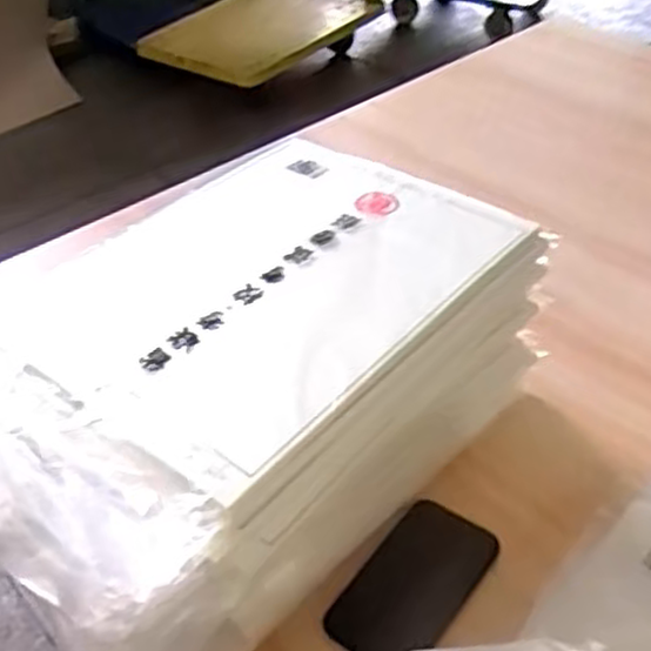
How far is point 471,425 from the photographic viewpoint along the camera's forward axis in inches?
30.89

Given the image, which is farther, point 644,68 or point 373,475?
point 644,68

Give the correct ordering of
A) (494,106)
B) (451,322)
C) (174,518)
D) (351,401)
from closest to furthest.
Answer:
(174,518) → (351,401) → (451,322) → (494,106)

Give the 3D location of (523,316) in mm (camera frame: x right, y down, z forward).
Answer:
(165, -8, 755)

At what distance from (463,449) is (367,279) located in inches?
8.06

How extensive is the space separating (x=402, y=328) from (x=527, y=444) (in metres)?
0.22

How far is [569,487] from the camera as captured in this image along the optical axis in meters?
0.75

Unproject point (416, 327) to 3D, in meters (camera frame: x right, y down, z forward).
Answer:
(0.063, 0.001, 0.631)

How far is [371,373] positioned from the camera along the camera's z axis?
0.60 m

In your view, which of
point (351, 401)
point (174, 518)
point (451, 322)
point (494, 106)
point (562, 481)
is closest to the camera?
point (174, 518)

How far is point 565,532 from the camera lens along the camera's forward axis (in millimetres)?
718

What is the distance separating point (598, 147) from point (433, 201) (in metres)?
0.51

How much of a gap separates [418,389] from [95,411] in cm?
24.5

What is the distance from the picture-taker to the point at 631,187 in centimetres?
112.0

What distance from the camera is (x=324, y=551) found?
0.66 metres

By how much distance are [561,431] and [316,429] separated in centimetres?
31.2

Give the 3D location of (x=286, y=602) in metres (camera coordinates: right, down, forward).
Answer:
(-0.031, 0.206, 0.645)

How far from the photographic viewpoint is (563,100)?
1281mm

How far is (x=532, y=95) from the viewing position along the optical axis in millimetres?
1292

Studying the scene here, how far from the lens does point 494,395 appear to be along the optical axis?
78.9 cm

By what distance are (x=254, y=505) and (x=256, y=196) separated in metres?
0.38

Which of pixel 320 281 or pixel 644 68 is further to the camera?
pixel 644 68

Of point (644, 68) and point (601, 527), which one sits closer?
point (601, 527)
